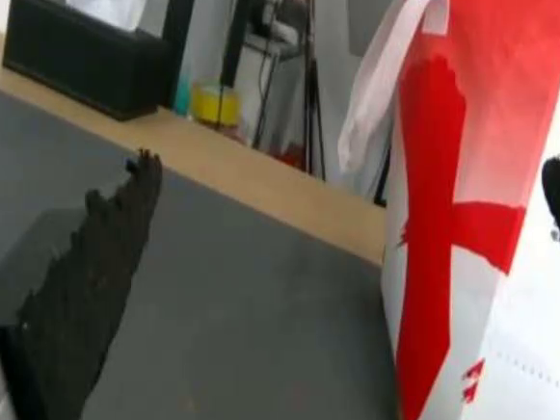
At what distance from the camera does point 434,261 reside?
1.029 feet

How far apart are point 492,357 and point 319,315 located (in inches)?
8.75

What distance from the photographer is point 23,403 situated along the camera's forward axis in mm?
82

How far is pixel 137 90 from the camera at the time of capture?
756 mm

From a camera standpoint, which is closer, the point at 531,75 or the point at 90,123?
the point at 531,75

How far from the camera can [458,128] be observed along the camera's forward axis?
0.299m

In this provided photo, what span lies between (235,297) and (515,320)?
0.860 feet

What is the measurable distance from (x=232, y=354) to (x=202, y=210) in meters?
0.202

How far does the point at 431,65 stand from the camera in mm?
323

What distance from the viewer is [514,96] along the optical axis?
10.54 inches

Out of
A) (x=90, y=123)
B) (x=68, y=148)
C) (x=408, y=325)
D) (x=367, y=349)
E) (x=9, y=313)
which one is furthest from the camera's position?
(x=90, y=123)

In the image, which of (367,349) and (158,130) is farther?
(158,130)

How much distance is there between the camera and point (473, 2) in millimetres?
291

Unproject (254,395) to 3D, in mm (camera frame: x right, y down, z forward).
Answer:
(-18, 108, 375)

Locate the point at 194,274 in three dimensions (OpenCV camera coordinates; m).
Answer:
(-0.082, 0.046, 0.470)

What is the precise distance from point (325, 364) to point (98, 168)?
1.037ft

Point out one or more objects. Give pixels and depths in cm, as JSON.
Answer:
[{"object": "black tissue box", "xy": [81, 57], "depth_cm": 72.6}]

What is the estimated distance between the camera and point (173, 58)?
875 mm
